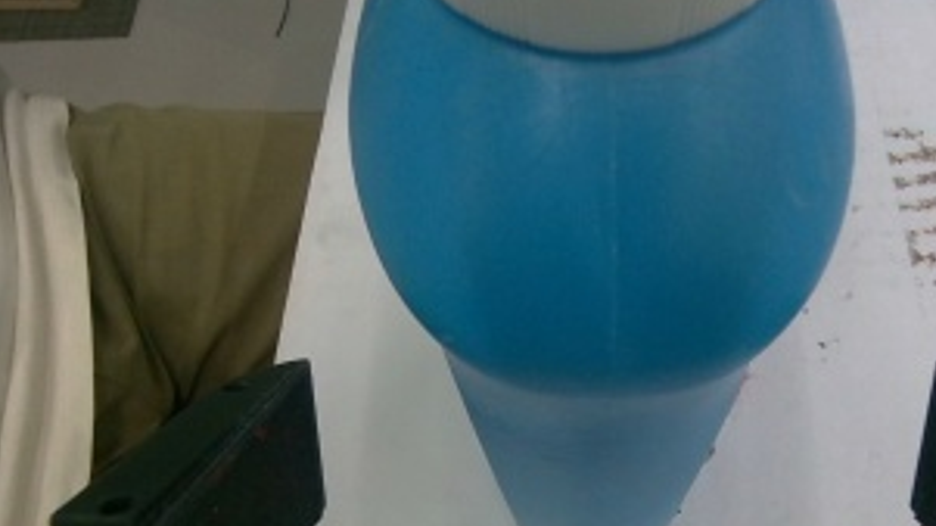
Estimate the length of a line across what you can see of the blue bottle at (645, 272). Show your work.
Physical size ~ 4.1 cm
Endpoints: (387, 272), (819, 272)
Size in pixels = 819 - 387 = 432 px
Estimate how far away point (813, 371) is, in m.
0.22
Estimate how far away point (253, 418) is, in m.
0.08
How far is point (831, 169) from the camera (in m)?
0.06
